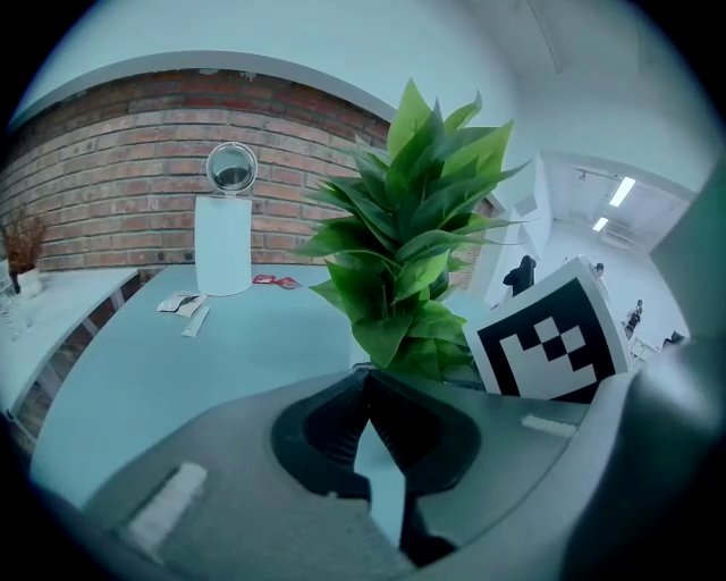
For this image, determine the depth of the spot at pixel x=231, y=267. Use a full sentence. From the viewpoint of this photo, the spot at pixel x=231, y=267 is 12.6 in away.
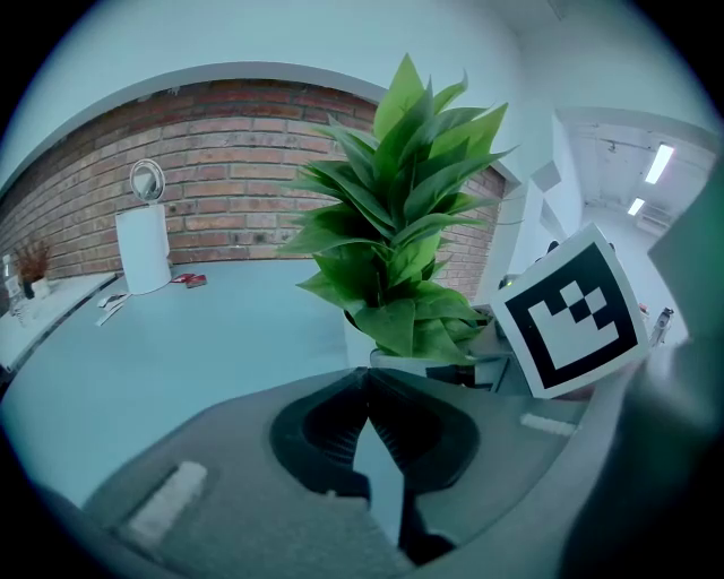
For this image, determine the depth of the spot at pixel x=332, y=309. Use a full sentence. From the viewpoint of this photo, the spot at pixel x=332, y=309 is 13.5 in away.
